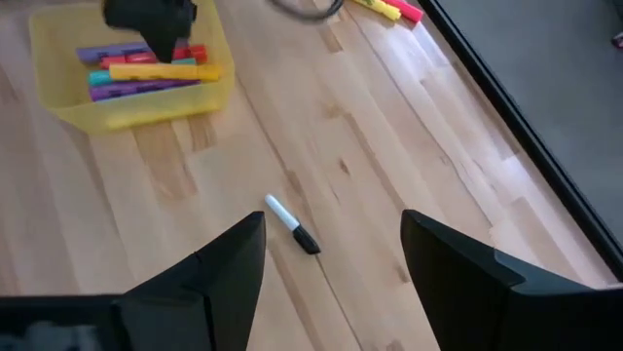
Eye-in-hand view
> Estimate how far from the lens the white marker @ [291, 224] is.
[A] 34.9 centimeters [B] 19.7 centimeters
A
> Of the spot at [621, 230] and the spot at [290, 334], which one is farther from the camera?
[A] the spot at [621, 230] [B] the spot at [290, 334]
A
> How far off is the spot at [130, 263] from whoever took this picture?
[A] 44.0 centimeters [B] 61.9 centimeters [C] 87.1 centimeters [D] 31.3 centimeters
D
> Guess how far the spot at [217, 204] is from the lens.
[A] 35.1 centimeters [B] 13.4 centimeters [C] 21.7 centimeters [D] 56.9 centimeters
A
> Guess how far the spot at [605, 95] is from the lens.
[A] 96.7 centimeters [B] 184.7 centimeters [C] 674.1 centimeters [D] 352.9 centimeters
B
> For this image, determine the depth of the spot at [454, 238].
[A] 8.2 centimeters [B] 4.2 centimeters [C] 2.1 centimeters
A
